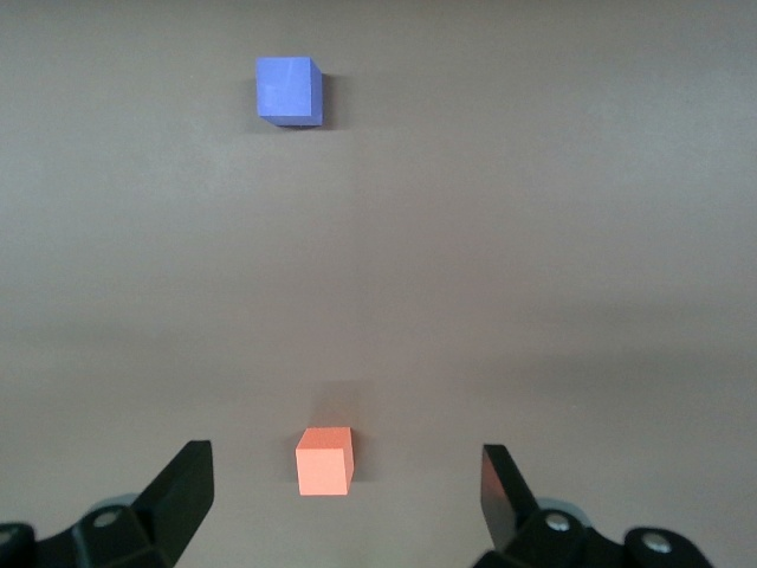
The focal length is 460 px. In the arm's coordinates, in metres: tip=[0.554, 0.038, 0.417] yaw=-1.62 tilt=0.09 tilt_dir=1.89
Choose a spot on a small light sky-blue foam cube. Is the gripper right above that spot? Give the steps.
Small light sky-blue foam cube: pixel (290, 82)
Spot straight below the gripper: (397, 283)
Offset right in the image ≈ -0.111 m
Offset up in the image ≈ 0.228 m
Image right, in the arm's axes = (cos(yaw), sin(yaw)) = (cos(-1.62), sin(-1.62)) = (-0.049, -0.999)
Image up, in the arm's axes = (-sin(yaw), cos(yaw)) = (0.999, -0.049)
Move = offset right * image right + offset up * image up = -0.111 * (-0.049, -0.999) + 0.228 * (0.999, -0.049) = (0.233, 0.100) m
Goal = tip + move = (0.554, 0.038) + (0.233, 0.100) = (0.787, 0.138) m
Length of the move = sqrt(0.233^2 + 0.100^2) = 0.254 m
Lined up (within 0.02 m)? 0.254 >= 0.02, so no
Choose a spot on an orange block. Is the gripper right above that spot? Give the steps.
Orange block: pixel (324, 449)
Spot straight below the gripper: (397, 283)
Offset right in the image ≈ -0.088 m
Offset up in the image ≈ -0.199 m
Image right, in the arm's axes = (cos(yaw), sin(yaw)) = (cos(-1.62), sin(-1.62)) = (-0.049, -0.999)
Image up, in the arm's axes = (-sin(yaw), cos(yaw)) = (0.999, -0.049)
Move = offset right * image right + offset up * image up = -0.088 * (-0.049, -0.999) + (-0.199) * (0.999, -0.049) = (-0.194, 0.098) m
Goal = tip + move = (0.554, 0.038) + (-0.194, 0.098) = (0.360, 0.136) m
Length of the move = sqrt((-0.194)^2 + 0.098^2) = 0.217 m
Lined up (within 0.02 m)? 0.217 >= 0.02, so no
